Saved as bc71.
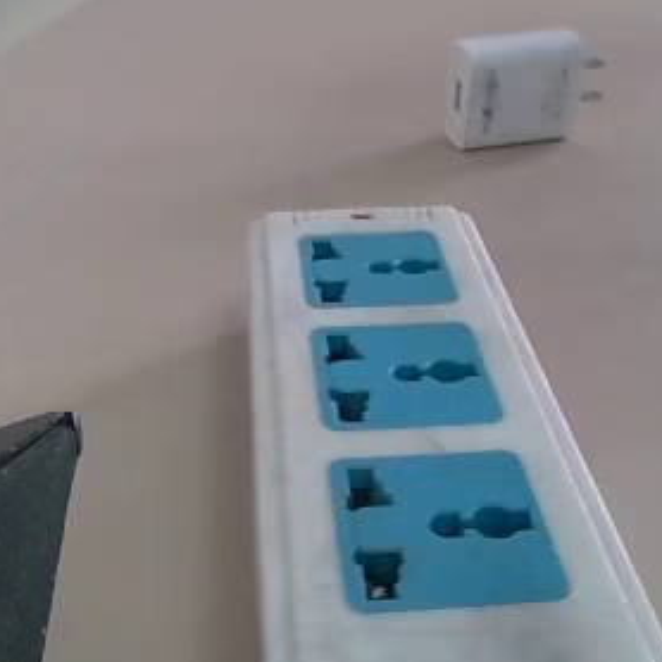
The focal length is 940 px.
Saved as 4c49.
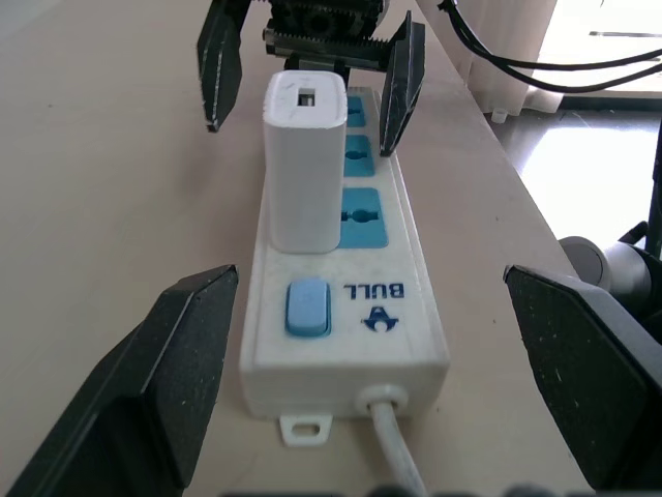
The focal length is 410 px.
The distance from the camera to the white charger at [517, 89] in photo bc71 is 13 inches.
